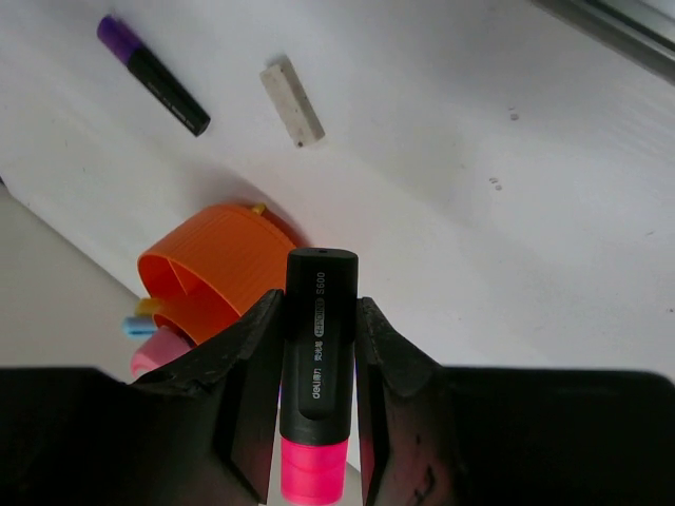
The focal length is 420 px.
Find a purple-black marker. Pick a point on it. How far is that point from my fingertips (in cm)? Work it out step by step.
Where the fingertips would meet: pixel (320, 303), depth ≈ 14.9 cm
Purple-black marker: pixel (113, 32), depth ≈ 31.2 cm
Forward = object depth - fingertip depth = 31.2 - 14.9 = 16.3 cm
Right of the fingertips ≈ -16.4 cm
Down from the fingertips ≈ -18.8 cm
Straight-line distance = √(forward² + right² + down²) = √(16.3² + (-16.4)² + (-18.8)²) = 29.8 cm
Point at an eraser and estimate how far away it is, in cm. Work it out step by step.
Position in the image: (280, 79)
Opposite edges: (273, 66), (311, 143)
Span in the image = √((311 - 273)² + (143 - 66)²) = 86 px
True span ≈ 5.3 cm
Distance from the camera = focal length × true span / span in the image = 420 × 5.3 / 86 = 25.9 cm
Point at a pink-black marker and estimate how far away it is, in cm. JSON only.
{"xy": [322, 276], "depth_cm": 14.0}
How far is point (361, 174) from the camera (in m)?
0.285
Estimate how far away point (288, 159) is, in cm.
31.5
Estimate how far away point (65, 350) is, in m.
0.693
